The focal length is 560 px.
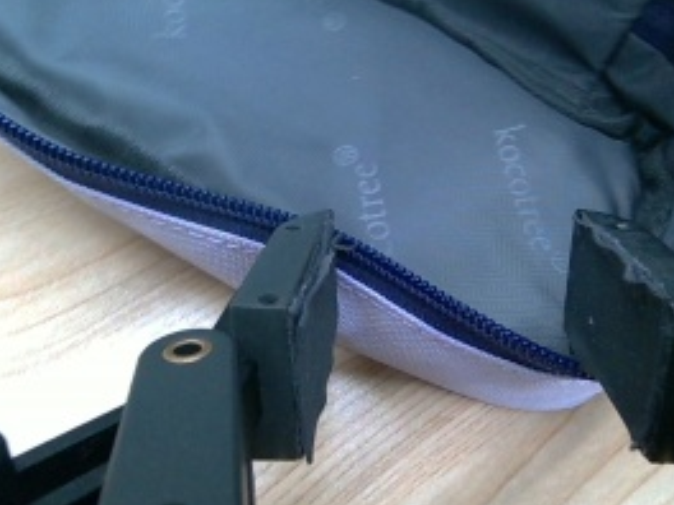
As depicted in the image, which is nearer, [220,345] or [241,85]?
[220,345]

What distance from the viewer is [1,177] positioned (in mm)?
144

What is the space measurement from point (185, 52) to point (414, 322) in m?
0.095

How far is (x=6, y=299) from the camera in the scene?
130 mm

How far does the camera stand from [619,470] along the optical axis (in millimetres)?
121

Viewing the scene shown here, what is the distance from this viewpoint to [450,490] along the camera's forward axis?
11.7cm

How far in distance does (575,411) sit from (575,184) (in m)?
0.055

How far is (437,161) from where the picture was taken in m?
0.132

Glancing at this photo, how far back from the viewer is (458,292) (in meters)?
0.113

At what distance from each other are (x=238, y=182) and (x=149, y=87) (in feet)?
0.116

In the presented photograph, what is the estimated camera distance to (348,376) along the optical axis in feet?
0.417

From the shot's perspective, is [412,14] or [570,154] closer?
[570,154]

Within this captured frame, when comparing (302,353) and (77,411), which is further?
(77,411)

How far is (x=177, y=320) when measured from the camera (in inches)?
5.19

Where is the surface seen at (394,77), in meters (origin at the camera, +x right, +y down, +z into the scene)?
(0.016, -0.046, 0.146)

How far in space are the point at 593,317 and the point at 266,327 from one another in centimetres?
5.0

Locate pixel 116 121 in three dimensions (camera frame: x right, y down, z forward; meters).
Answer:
(-0.048, -0.029, 0.126)

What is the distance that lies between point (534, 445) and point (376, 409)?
0.037 meters

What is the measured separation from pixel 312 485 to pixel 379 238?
53 millimetres

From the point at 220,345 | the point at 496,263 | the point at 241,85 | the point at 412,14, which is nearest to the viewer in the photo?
the point at 220,345

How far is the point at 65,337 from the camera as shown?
0.418 ft

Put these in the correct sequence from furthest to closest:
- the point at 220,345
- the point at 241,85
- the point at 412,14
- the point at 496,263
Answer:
the point at 412,14, the point at 241,85, the point at 496,263, the point at 220,345

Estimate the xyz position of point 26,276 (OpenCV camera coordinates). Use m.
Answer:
(-0.069, 0.005, 0.133)
